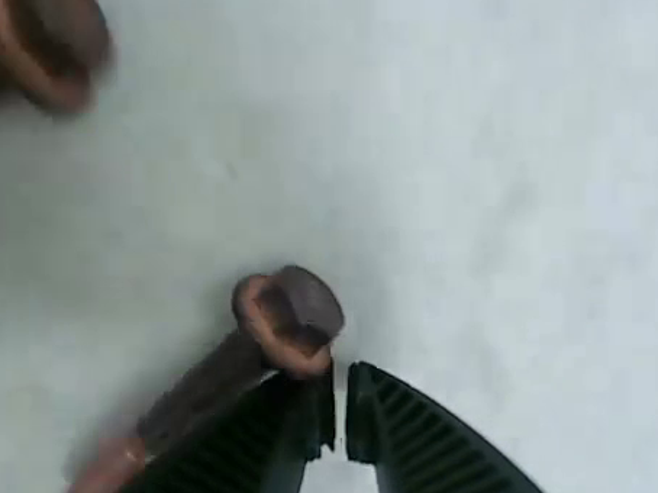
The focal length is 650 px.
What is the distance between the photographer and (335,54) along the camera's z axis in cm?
11.8

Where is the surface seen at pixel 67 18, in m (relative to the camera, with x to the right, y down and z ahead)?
(-0.041, -0.035, 0.107)

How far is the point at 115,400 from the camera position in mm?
147

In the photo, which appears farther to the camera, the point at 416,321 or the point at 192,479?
the point at 416,321

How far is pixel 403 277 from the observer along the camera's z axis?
0.436 feet

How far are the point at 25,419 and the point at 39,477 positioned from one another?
0.017m

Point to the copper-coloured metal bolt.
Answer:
(270,326)

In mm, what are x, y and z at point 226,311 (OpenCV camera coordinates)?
(-21, 13, 136)

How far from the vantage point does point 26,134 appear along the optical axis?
12.6 centimetres

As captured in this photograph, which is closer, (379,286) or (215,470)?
(215,470)

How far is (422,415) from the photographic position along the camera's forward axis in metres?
0.107

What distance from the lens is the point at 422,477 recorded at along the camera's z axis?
0.092 metres

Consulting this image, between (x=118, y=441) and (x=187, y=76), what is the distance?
80mm

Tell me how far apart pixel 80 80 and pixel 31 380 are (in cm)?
7.0

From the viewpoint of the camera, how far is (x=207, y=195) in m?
0.128

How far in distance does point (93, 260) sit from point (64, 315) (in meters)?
0.015

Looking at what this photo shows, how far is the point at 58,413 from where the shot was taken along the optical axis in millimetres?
150
